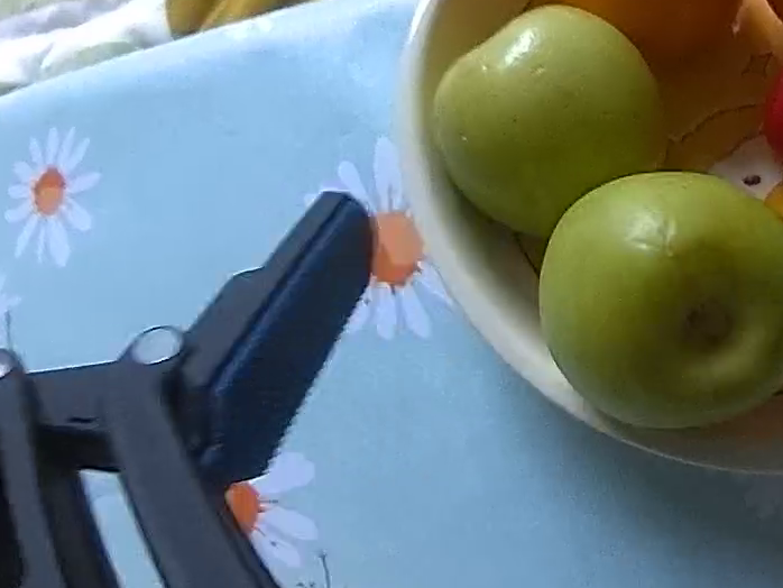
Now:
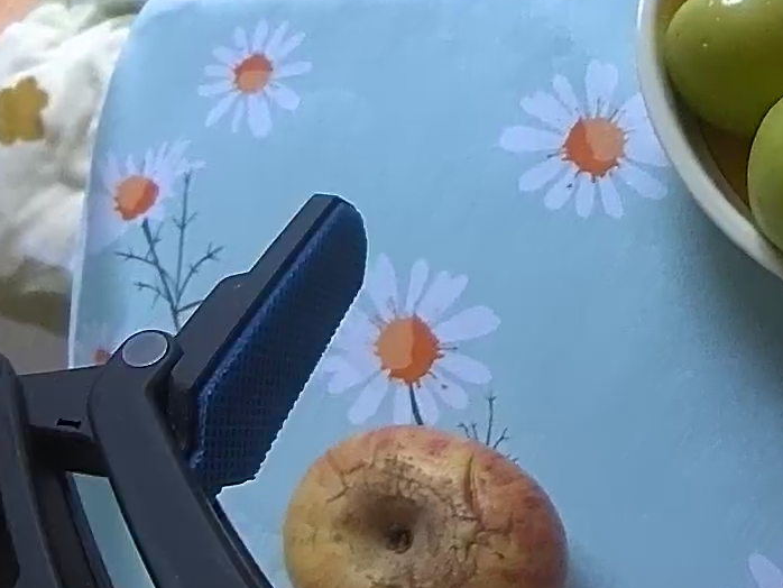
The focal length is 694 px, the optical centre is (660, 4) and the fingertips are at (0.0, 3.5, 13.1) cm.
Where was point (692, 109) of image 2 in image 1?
[477, 208]
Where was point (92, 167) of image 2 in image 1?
out of view
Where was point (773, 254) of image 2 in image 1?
[591, 410]
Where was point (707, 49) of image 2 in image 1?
[467, 143]
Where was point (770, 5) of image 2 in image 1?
[542, 72]
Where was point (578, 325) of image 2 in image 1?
[400, 472]
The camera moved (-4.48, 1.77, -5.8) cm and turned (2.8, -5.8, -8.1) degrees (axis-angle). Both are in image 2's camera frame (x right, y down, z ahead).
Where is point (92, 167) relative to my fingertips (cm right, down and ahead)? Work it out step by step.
In image 1: out of view, so can't triangulate
Estimated depth ≈ 19.9 cm
Right of the camera ≈ -22.4 cm
Down from the camera ≈ 6.5 cm
Offset = (right, down, depth) - fingertips = (-22.4, 6.5, 19.9) - (0.0, 3.5, 13.1) = (-22.4, 3.0, 6.8) cm
Between the fingers? no
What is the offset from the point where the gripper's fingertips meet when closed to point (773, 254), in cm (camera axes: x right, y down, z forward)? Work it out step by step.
In image 1: (591, 410)
Lens distortion: too large to triangulate
Estimated depth ≈ 18.0 cm
Right of the camera ≈ 3.1 cm
Down from the camera ≈ 6.9 cm
Offset = (right, down, depth) - fingertips = (3.1, 6.9, 18.0) - (0.0, 3.5, 13.1) = (3.1, 3.4, 4.9) cm
Between the fingers? no
